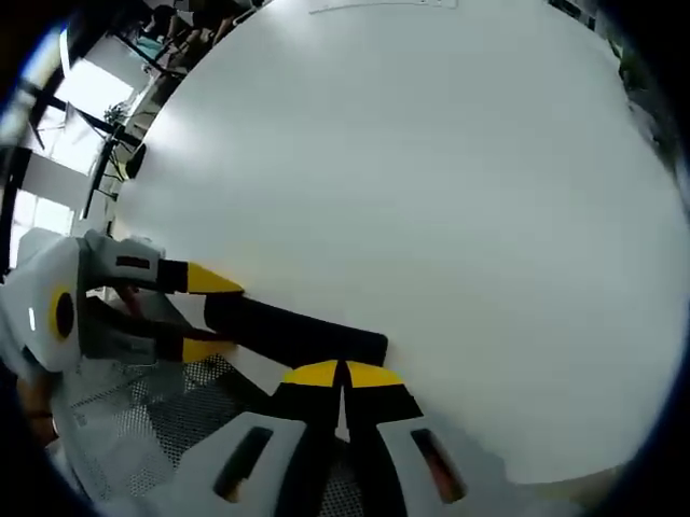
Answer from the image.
From the lens, point [335, 232] is about 5.0 inches away.
From the viewpoint of this photo, point [468, 266] is 4.0 inches away.
Point [485, 252] lies at roughly 4.0 inches from the camera.
Point [478, 399] sits 3.5 inches from the camera.
Measured in 3D, the distance from point [537, 232] to point [485, 252] is 1.6 inches.
As for point [191, 119] and point [537, 232], the farther away is point [191, 119].
